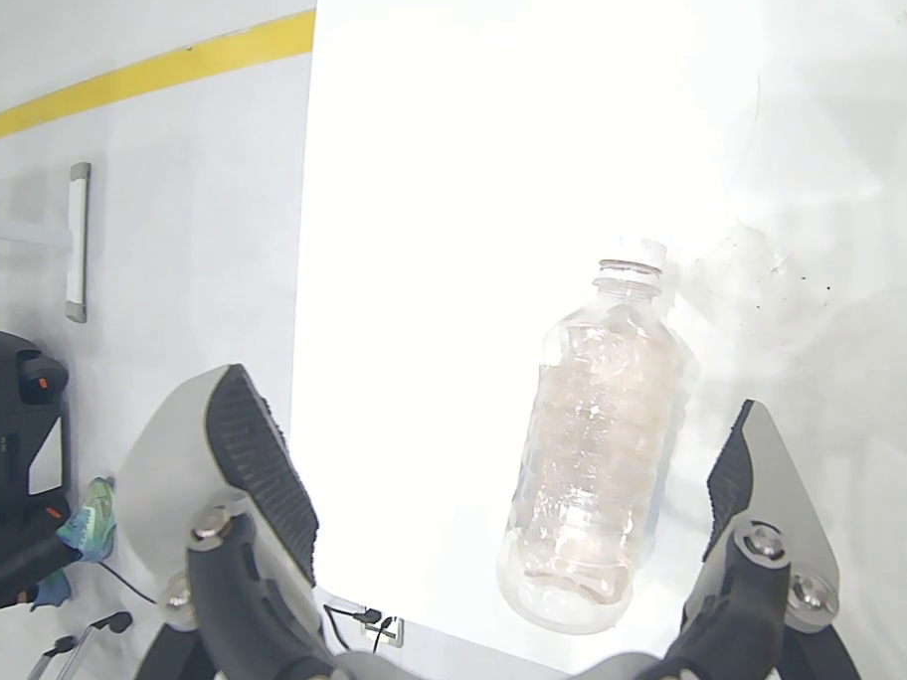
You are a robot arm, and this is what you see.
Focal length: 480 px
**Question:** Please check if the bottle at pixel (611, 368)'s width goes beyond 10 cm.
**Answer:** No

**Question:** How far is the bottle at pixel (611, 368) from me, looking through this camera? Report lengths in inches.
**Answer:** Looks like 8.2 in.

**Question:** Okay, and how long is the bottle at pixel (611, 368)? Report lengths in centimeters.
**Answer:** Best guess, 18.1 cm.

